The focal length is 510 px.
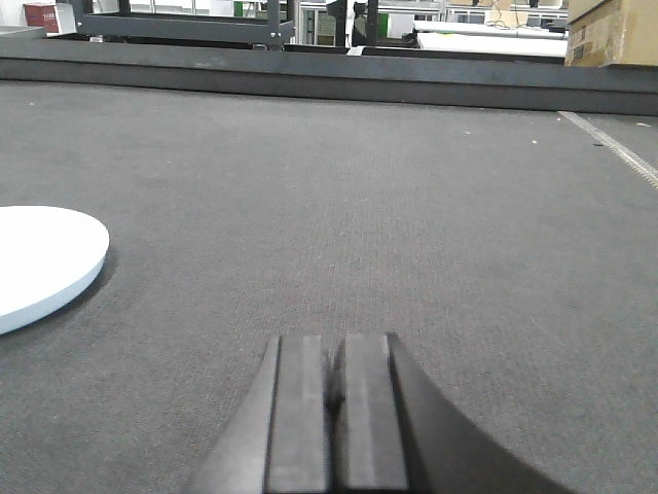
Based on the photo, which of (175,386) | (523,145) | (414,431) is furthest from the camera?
(523,145)

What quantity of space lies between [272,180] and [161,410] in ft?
1.132

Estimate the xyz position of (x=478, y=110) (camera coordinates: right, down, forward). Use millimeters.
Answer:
(278, -221, 942)

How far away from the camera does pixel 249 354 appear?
0.320 meters

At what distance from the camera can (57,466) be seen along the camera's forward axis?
0.244m

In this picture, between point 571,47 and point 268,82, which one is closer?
point 268,82

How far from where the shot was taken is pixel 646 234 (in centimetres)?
49.9

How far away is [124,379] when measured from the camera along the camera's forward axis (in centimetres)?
29.5

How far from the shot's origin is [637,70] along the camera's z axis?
965mm

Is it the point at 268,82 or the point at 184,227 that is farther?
the point at 268,82

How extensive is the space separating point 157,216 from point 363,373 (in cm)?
42.7

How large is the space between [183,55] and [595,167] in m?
0.756

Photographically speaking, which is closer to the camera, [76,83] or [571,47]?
[76,83]

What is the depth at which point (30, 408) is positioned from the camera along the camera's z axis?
27.5cm

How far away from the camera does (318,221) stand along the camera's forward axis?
1.625ft

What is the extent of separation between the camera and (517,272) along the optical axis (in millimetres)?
423

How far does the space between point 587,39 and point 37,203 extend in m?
1.094

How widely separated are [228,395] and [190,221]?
22.8 centimetres

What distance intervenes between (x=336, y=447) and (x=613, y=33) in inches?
43.77

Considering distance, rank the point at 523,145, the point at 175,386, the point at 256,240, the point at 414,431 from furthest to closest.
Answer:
the point at 523,145 → the point at 256,240 → the point at 175,386 → the point at 414,431

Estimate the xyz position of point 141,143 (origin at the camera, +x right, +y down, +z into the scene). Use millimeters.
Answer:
(-249, -116, 680)

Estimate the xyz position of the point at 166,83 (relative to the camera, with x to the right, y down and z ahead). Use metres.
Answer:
(-0.320, -0.289, 1.006)

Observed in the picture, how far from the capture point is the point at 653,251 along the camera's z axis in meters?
0.466
